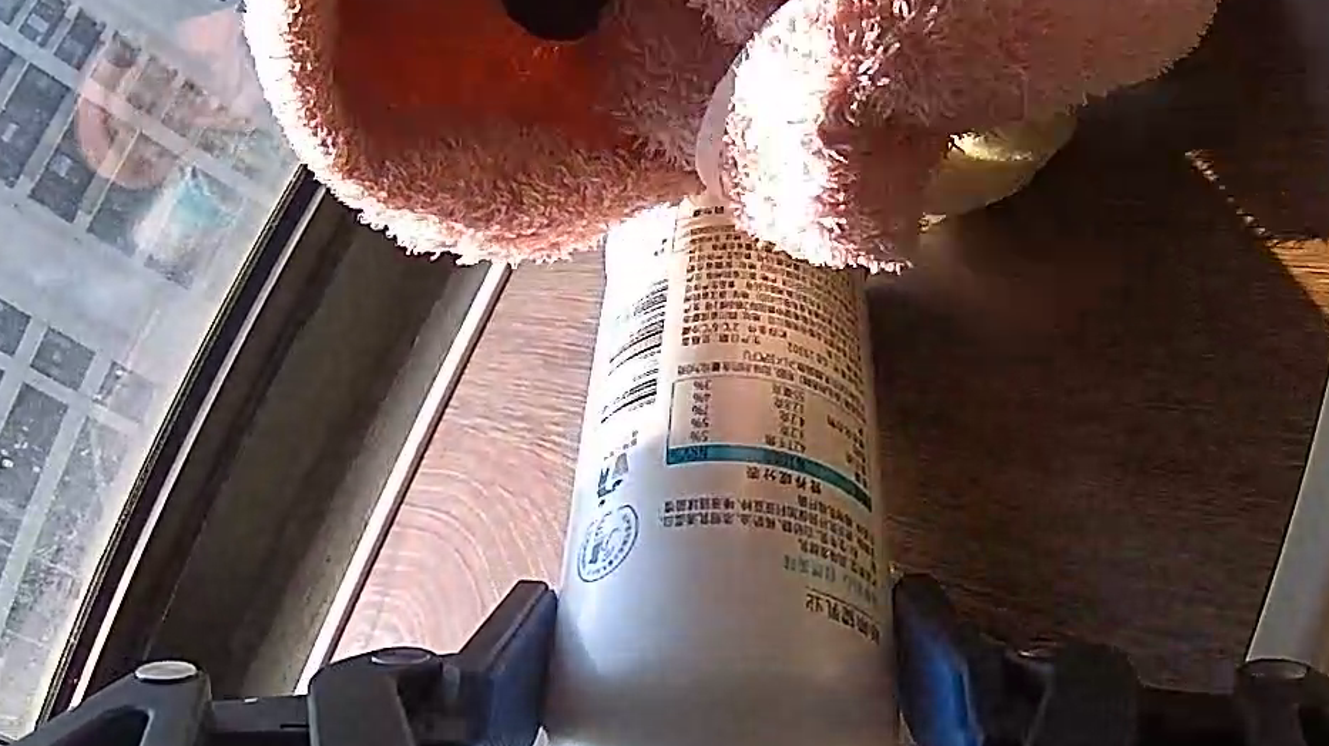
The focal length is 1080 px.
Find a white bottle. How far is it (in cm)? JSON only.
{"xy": [722, 647], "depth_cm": 12.5}
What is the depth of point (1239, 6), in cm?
20.4
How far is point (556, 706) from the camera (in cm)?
12.9
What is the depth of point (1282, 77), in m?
0.190
